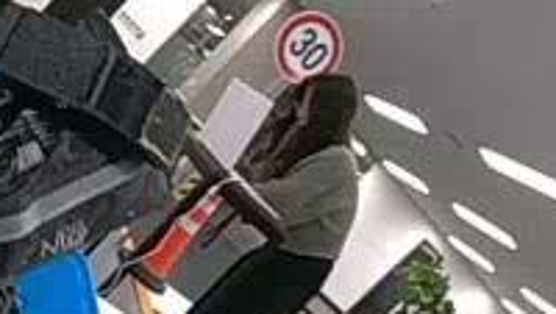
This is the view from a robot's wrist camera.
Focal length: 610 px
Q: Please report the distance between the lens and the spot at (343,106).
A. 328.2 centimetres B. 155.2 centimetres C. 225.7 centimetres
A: C. 225.7 centimetres
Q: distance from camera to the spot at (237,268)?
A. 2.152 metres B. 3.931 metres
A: A. 2.152 metres
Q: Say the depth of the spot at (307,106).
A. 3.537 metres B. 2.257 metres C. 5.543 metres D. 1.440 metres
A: B. 2.257 metres
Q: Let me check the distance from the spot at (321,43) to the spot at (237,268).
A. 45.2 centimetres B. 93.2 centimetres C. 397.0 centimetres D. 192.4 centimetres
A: D. 192.4 centimetres
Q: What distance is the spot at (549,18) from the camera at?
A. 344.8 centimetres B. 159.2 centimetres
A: A. 344.8 centimetres
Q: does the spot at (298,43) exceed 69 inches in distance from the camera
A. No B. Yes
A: B. Yes
